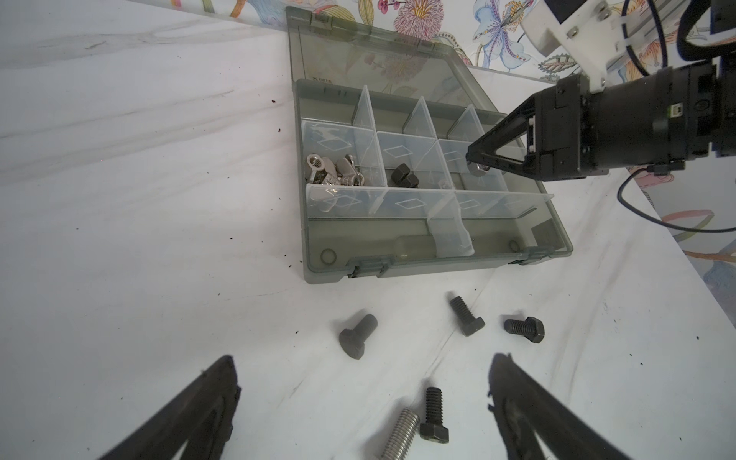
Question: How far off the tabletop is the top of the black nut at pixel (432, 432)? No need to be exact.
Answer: It reaches 0.02 meters.

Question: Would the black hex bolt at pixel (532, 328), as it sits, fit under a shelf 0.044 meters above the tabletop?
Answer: Yes

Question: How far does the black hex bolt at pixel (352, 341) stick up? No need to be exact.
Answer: It stands 0.02 meters high.

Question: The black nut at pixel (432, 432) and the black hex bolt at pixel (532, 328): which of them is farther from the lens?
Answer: The black hex bolt is the farther one.

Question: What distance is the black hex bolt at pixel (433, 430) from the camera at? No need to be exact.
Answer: Somewhere near 0.20 meters.

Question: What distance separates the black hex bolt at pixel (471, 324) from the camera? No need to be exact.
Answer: About 0.25 meters from the camera.

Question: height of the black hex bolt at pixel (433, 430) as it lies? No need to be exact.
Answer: Its top is 0.02 meters up.

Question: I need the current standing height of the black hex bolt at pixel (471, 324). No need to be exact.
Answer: It's 0.02 meters tall.

